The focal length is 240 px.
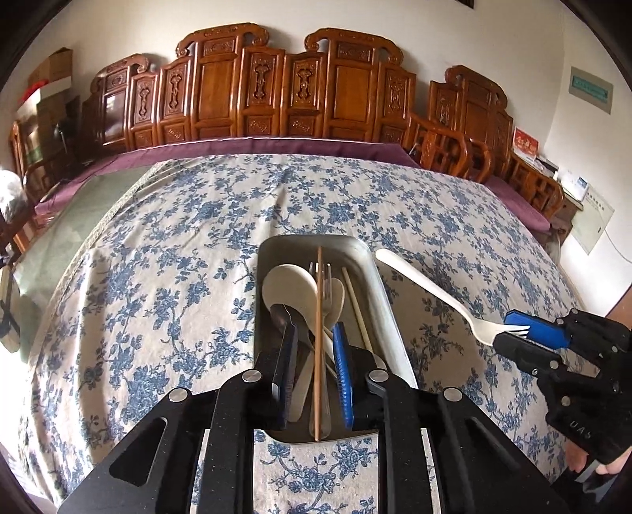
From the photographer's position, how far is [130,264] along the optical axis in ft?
0.937

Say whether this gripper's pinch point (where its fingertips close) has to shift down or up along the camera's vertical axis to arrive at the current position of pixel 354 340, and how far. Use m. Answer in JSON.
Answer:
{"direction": "down", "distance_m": 0.040}

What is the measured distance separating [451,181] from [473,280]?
443 mm

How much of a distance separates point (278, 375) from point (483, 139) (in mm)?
1724

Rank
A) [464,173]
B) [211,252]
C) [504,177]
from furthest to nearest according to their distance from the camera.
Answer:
[504,177] > [464,173] > [211,252]

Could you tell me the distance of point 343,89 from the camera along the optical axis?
0.992 meters

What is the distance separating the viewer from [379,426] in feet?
0.219

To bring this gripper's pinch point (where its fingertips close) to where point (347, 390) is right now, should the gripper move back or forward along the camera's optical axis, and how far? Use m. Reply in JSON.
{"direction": "back", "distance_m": 0.052}

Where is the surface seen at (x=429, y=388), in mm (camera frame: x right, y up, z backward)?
(118, -124, -210)

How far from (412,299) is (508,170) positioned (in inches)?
63.89

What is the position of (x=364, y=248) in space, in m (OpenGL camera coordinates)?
(0.056, 0.023, -0.271)

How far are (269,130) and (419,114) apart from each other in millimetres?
847

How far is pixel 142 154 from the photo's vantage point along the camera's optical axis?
0.937 meters

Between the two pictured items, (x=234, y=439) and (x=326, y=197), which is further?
(x=326, y=197)

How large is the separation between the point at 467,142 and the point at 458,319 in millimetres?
739

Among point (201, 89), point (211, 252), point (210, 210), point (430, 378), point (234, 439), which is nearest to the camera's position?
point (234, 439)

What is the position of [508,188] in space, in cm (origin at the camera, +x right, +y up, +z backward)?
(114.9, 47.6, -104.4)

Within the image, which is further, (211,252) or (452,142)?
(452,142)

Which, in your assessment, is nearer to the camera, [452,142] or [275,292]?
[275,292]

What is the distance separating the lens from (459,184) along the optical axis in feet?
2.058

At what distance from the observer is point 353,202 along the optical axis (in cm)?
44.5

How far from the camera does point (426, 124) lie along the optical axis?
35.77 inches

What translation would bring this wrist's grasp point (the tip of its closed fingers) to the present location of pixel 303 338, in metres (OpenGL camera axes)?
(-0.012, -0.033, -0.098)

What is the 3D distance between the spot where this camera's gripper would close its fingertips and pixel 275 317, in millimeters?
110

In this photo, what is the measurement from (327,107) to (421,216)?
945 millimetres

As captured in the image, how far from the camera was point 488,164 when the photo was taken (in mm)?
697

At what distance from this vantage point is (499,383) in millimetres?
209
